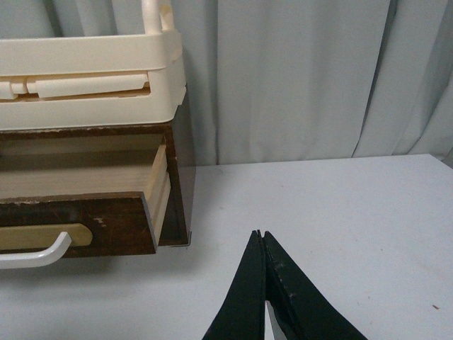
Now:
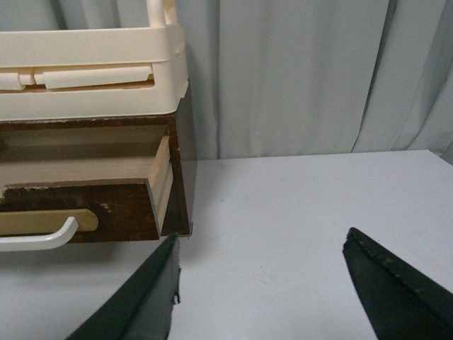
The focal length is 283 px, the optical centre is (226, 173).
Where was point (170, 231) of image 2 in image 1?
[168, 241]
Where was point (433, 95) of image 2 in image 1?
[434, 99]
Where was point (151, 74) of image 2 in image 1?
[147, 82]
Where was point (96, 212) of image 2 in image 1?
[90, 226]
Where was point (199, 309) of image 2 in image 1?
[198, 323]
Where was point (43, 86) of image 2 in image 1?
[36, 95]
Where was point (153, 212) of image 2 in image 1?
[149, 226]
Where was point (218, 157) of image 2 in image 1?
[217, 163]
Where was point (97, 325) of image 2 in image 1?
on the gripper
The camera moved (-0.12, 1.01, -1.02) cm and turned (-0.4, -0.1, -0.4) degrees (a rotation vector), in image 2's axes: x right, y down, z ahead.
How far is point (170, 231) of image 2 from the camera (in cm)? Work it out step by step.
In image 1: (168, 241)
Lens distortion: small
With the camera's turn undone = (168, 241) rotated by (0.4, 0.1, 0.4) degrees = (168, 238)
Disparity in y = 238 - 231 = 7 px, too small to triangulate
Estimated depth: about 48.0 cm
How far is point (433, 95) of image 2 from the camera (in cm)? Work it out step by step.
In image 1: (434, 99)
Lens distortion: small
With the camera's turn undone = (434, 99) rotated by (0.4, 0.1, 0.4) degrees = (436, 98)
Disparity in x = 436 - 433 = 3 px, too small to triangulate
Estimated depth: about 65.7 cm
